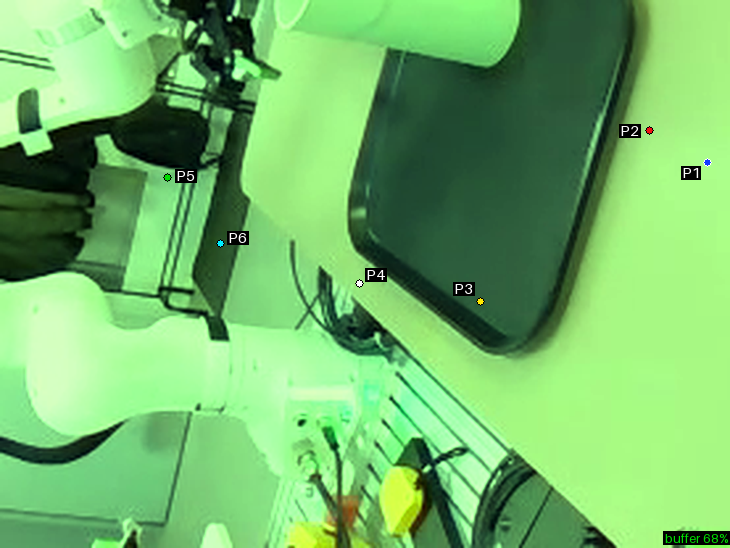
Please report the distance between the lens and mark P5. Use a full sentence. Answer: Mark P5 has a depth from the camera of 4608 mm.
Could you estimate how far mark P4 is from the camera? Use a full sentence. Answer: In this image, the depth of mark P4 is roughly 837 mm.
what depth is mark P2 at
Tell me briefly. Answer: Mark P2 lies at roughly 520 mm from the camera.
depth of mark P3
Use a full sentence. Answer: The distance between the lens and mark P3 is 651 mm.
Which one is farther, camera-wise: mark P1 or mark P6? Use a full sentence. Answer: In terms of distance to the camera, between mark P1 and mark P6 the larger belongs to mark P6.
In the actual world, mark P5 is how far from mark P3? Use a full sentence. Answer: Mark P3 lies at a distance from mark P5 of about 4123 mm.
